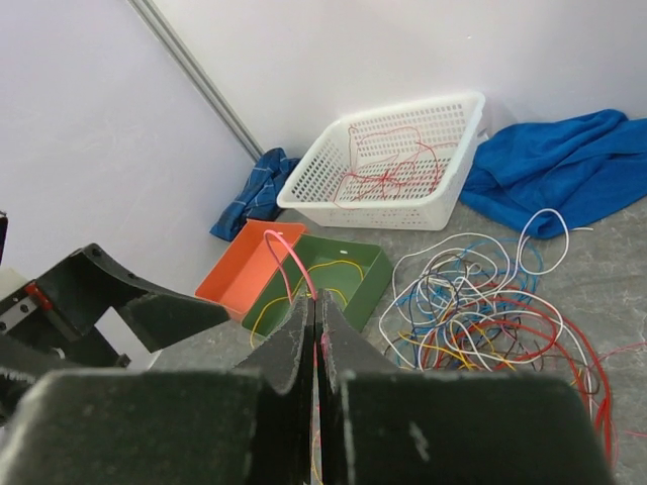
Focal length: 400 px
Looking through the camera, point (x=543, y=51) is about 57cm away.
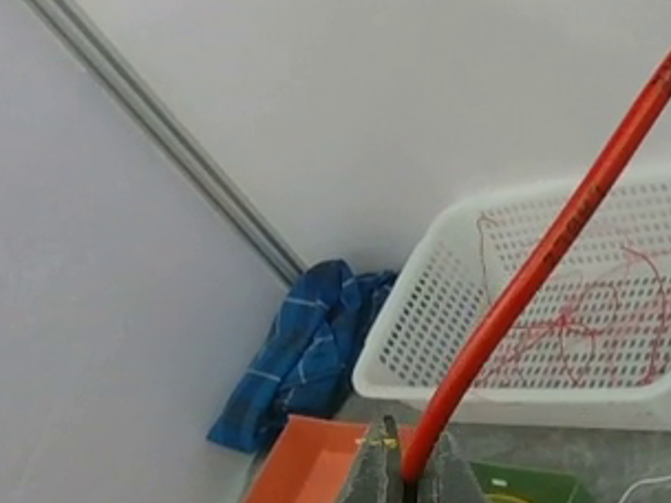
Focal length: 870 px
Looking through the camera, point (x=402, y=93) is about 87cm away.
